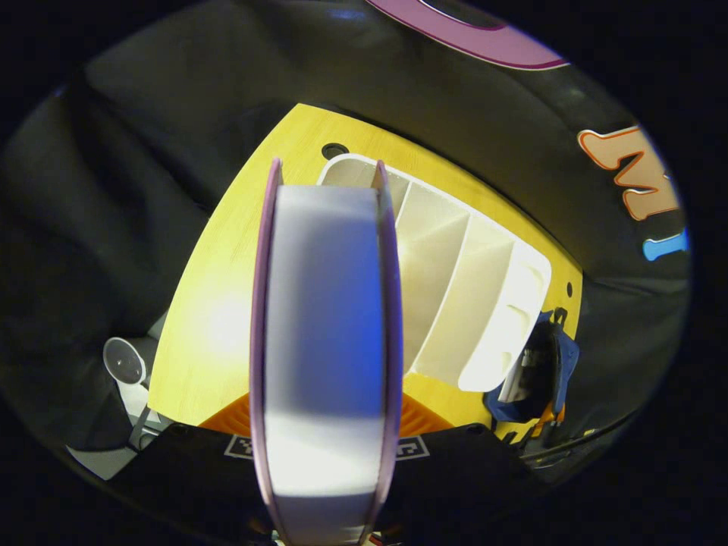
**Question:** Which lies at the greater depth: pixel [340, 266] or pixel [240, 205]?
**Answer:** The farther one is pixel [240, 205].

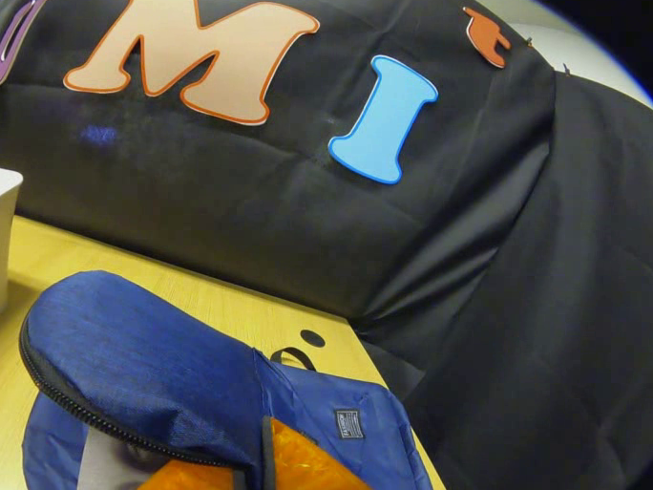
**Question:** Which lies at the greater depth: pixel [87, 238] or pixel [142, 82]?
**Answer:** The farther one is pixel [87, 238].

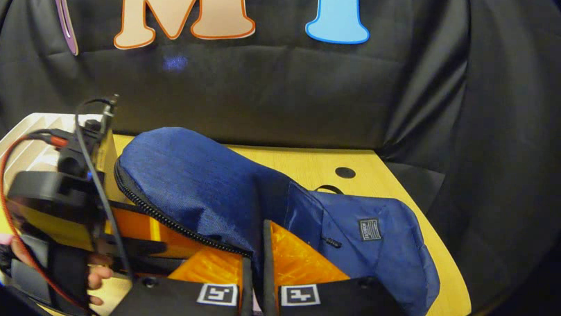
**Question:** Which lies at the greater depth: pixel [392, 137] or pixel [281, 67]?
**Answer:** The farther one is pixel [392, 137].

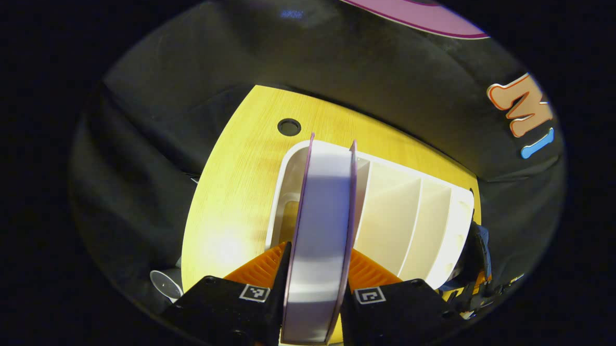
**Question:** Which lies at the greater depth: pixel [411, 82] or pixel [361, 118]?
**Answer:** The farther one is pixel [361, 118].

